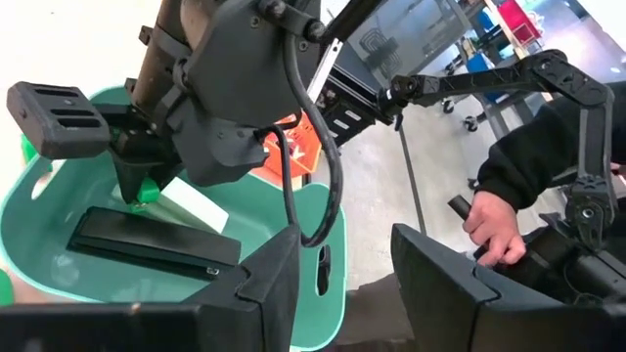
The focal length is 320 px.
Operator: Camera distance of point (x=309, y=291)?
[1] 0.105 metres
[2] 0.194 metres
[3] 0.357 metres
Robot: [3]
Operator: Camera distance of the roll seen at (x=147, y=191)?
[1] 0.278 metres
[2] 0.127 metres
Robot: [1]
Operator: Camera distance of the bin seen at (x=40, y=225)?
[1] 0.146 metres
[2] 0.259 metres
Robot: [2]
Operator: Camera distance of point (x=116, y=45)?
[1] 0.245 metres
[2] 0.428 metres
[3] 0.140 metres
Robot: [2]
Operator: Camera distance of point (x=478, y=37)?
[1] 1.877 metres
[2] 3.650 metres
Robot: [2]
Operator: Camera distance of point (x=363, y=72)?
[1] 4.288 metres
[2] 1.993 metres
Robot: [2]
